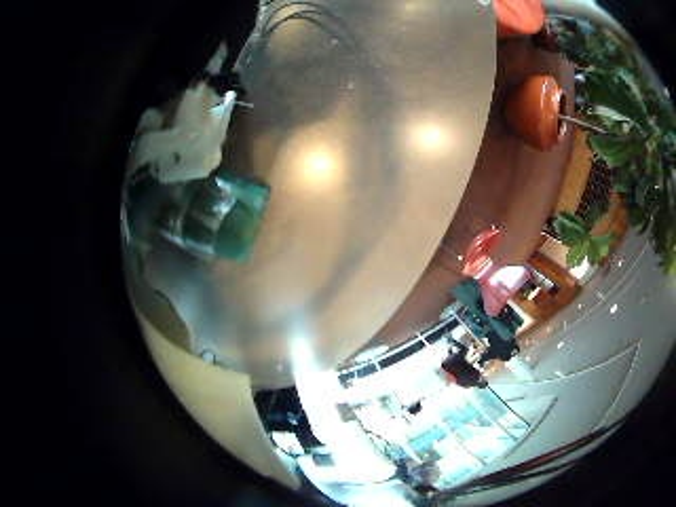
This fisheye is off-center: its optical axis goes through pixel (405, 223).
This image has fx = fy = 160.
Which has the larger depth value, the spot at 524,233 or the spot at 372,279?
the spot at 524,233

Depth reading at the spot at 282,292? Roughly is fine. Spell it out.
eight centimetres

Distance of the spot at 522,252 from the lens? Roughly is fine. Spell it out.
three hundred forty-nine centimetres

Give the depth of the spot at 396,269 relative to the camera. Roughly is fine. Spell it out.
twelve centimetres

